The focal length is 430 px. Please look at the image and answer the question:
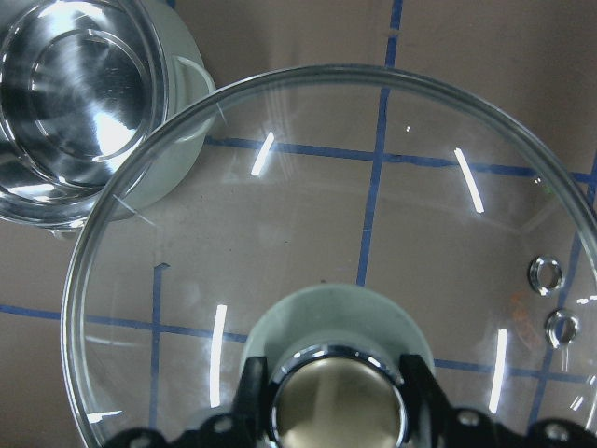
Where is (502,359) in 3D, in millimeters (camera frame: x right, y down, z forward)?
(239, 161, 514)

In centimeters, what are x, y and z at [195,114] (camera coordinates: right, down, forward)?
(-4.7, -4.9, 19.5)

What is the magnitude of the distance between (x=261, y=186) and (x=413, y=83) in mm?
301

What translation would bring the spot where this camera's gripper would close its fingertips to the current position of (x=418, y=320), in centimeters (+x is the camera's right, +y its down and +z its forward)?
(12.8, 5.7, 35.4)

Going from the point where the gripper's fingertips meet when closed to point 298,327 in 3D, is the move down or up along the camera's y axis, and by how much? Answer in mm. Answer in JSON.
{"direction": "up", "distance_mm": 20}

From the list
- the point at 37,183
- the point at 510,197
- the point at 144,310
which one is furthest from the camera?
the point at 144,310

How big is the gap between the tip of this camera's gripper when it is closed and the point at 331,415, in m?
0.029

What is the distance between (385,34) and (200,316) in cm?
38.8

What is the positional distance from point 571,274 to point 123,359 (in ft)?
1.689

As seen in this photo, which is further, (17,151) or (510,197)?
(510,197)

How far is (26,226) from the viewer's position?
0.530 metres

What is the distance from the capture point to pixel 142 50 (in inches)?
17.13

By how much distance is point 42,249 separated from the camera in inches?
21.05

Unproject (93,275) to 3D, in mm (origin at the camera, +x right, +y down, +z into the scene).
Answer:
(-96, 24, 201)

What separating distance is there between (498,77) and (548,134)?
0.082 m

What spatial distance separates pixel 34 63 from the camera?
1.464 feet

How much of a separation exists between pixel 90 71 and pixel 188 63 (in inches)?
6.11

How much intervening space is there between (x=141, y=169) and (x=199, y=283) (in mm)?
343

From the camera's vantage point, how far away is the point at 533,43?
44.9 cm

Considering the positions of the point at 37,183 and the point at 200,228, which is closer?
the point at 37,183

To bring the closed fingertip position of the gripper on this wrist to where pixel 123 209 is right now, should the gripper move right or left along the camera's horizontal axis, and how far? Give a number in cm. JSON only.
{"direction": "left", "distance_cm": 9.3}

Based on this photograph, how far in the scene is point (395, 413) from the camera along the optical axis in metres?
0.130

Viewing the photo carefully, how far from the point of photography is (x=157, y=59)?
35.0cm

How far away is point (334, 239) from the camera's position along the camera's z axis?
1.661 feet

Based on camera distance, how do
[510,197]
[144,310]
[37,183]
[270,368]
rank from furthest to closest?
[144,310], [510,197], [37,183], [270,368]

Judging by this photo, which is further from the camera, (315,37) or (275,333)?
(315,37)

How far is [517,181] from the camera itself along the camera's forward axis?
47.9 centimetres
